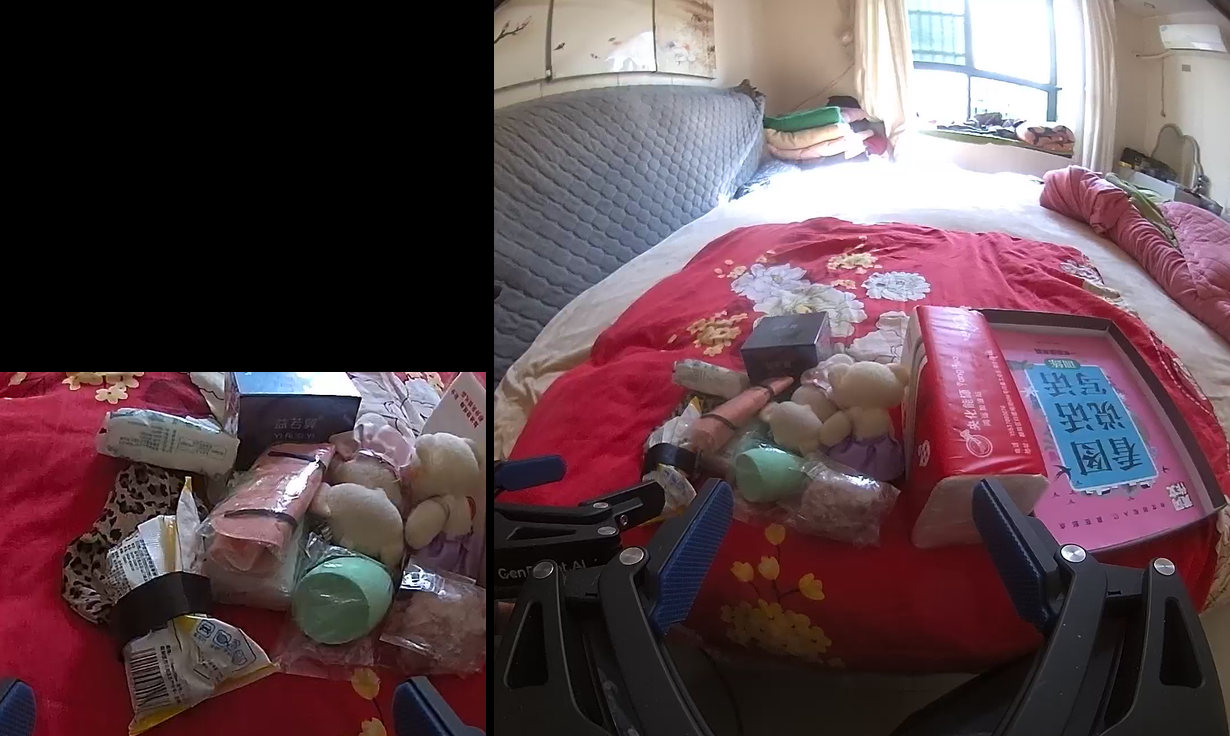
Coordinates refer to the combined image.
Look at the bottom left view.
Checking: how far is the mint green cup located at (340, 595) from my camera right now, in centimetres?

Roughly 19.4 cm.

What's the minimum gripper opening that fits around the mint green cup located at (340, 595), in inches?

Approximately 2.0 in.

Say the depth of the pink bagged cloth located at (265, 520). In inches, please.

About 7.5 in.

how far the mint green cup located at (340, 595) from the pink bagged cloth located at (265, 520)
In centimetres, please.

That's roughly 4.8 cm.

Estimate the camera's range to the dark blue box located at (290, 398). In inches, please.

Its depth is about 9.2 in.

